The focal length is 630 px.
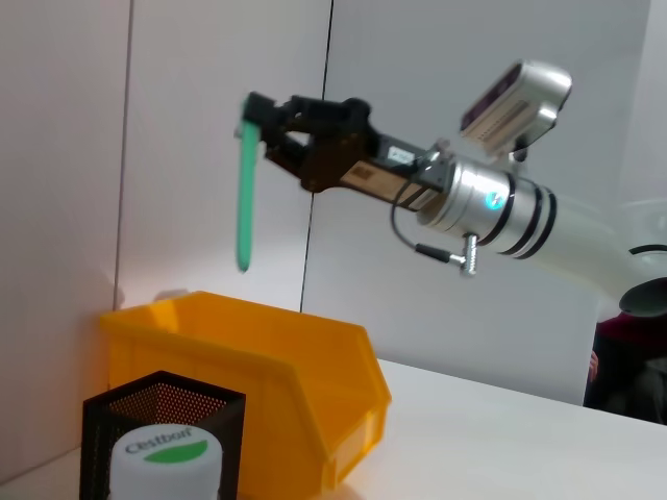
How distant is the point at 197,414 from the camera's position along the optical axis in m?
0.43

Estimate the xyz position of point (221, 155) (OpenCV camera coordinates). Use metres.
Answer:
(-0.112, -0.105, 0.681)

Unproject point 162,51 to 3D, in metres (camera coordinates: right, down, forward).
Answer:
(-0.146, -0.180, 0.570)

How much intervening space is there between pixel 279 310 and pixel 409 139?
379 mm

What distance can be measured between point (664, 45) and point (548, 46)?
145.2 centimetres

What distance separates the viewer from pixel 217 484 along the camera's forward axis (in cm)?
19.4

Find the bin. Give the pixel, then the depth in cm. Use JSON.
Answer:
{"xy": [261, 365], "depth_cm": 46.2}

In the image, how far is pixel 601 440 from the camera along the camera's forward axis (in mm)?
681

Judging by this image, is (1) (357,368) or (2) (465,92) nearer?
(1) (357,368)

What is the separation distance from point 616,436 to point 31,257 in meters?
0.61

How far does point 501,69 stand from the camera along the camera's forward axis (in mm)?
820

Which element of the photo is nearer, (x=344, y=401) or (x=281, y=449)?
(x=281, y=449)

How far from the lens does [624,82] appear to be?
77.6 cm

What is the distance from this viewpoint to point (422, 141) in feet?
2.83

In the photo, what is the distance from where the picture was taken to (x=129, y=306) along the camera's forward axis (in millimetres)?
579

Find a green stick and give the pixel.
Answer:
(247,198)

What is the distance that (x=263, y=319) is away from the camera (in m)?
0.60

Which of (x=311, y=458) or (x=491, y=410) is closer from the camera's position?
(x=311, y=458)

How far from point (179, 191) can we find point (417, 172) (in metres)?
0.27
